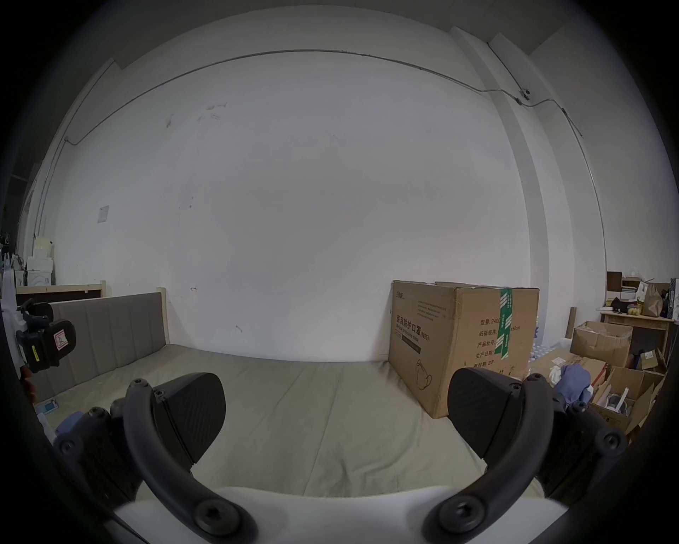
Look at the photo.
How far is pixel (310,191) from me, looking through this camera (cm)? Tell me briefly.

Roughly 114.0 centimeters.

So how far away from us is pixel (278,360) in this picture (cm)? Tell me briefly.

About 108.6 centimeters.

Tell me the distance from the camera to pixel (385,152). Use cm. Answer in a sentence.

It's roughly 117.3 centimeters from the lens.

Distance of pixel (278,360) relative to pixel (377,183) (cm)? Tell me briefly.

Around 123.4 centimeters, point to point.

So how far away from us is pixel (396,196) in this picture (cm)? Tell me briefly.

117.6 centimeters or so.

